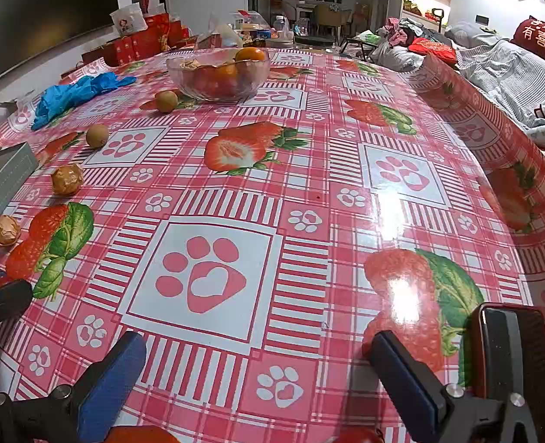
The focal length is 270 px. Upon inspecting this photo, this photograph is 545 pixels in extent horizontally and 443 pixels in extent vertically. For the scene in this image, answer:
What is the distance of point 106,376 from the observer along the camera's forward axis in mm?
64

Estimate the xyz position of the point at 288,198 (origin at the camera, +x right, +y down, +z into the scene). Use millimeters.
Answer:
(11, -15, 172)

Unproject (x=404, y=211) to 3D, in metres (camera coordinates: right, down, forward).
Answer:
(0.092, -0.010, 0.170)

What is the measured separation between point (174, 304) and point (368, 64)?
0.586m

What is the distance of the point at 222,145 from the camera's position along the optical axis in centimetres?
21.5

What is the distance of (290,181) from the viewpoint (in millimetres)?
184

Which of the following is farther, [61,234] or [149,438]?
[61,234]

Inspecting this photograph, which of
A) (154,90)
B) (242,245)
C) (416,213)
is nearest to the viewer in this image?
(242,245)

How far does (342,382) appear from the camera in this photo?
3.76 inches

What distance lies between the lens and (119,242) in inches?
5.64

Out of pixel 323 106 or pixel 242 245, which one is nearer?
pixel 242 245

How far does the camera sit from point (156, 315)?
0.113 meters

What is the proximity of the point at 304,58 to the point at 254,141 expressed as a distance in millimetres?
374

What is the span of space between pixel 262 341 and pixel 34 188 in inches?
10.47

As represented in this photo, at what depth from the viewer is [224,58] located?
0.323m

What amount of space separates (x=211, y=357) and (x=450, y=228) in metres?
0.175

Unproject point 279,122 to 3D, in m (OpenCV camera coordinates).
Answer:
(0.008, -0.097, 0.247)

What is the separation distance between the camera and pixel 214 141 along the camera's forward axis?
220 millimetres

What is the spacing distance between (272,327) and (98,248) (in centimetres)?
11.6

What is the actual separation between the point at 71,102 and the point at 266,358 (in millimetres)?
510

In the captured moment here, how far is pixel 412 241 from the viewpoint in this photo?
0.494 feet

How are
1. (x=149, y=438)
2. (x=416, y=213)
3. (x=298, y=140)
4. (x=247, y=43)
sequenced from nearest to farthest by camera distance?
(x=149, y=438), (x=416, y=213), (x=298, y=140), (x=247, y=43)

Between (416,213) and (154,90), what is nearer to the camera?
(416,213)
